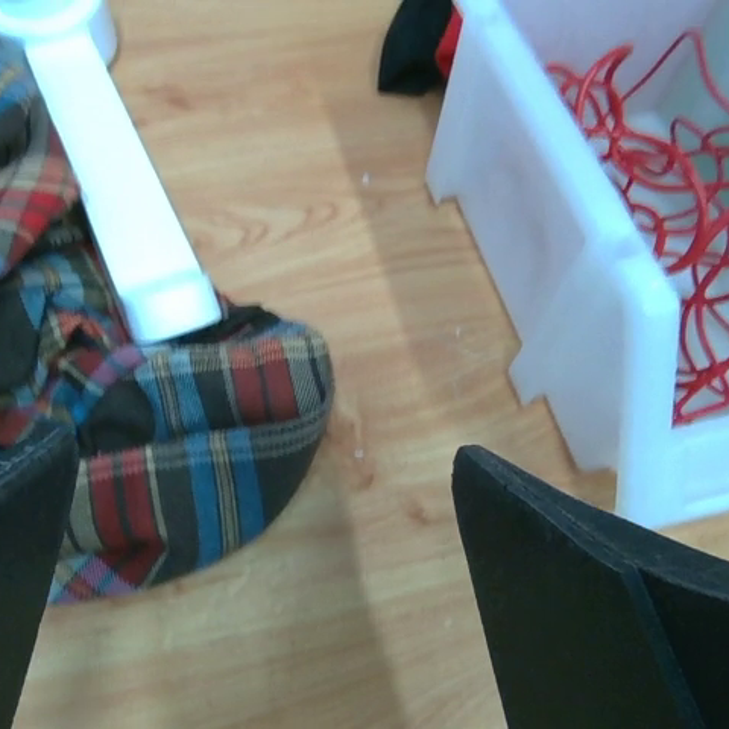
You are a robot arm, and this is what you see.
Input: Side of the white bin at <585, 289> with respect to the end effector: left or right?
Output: right
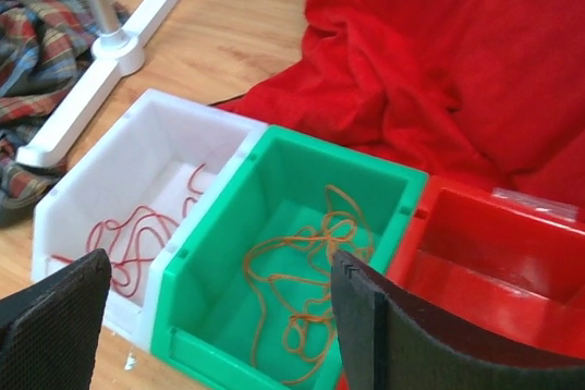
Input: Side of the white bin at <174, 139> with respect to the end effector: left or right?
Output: left
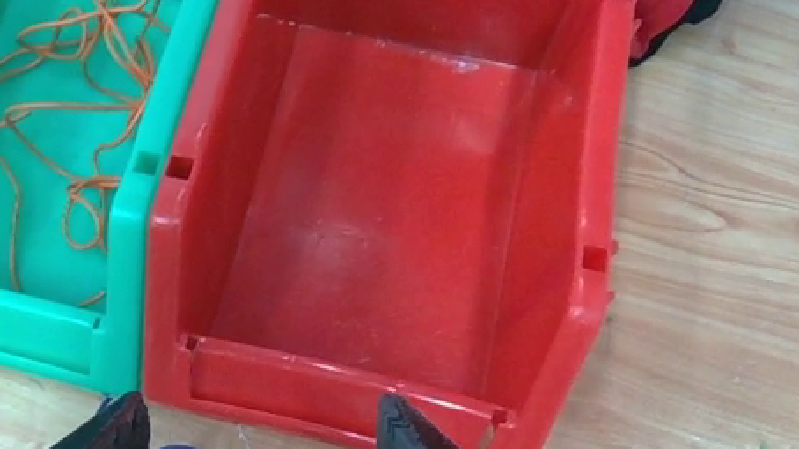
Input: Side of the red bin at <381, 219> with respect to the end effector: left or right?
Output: right
